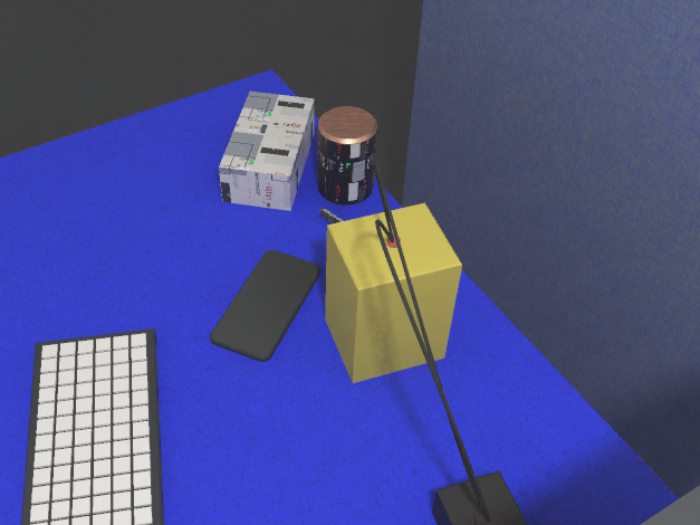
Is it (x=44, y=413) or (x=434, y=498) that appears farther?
(x=44, y=413)

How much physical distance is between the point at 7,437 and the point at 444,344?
18.34 inches

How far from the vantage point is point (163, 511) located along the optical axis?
805mm

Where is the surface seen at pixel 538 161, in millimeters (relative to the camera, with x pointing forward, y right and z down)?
(1303, 289, -155)

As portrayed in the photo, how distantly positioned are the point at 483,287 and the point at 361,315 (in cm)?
79.2

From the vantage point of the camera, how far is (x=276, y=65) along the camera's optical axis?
2.620 metres

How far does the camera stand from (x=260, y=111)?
113.6cm

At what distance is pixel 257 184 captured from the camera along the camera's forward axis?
1.069 m

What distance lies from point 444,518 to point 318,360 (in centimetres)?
23.5

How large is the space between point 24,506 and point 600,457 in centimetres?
56.7

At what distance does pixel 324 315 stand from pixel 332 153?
0.206 meters

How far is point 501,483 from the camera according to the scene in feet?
2.585

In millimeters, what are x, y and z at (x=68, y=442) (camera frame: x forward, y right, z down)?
(834, -280, 179)

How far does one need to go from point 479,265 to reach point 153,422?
852 millimetres

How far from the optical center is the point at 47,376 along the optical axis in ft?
2.908

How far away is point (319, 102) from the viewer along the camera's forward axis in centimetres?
249.9

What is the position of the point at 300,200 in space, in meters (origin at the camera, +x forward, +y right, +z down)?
(1.108, -0.064, -0.081)

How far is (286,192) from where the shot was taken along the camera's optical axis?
107.1 centimetres

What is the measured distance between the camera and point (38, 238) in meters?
1.046
